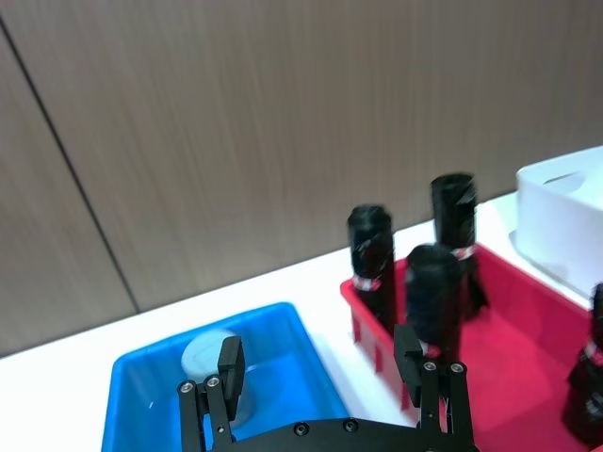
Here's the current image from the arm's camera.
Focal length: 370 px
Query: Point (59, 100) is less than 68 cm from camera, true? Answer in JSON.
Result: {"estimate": true}
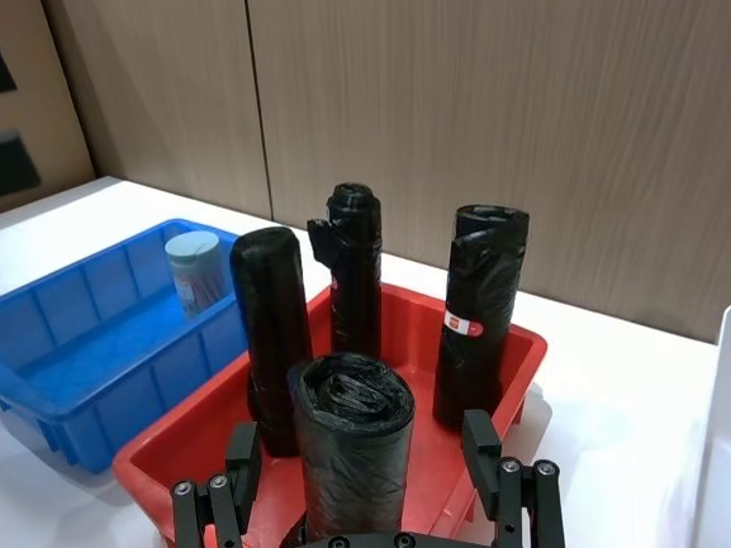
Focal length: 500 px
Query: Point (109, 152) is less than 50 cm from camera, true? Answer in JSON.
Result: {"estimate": false}
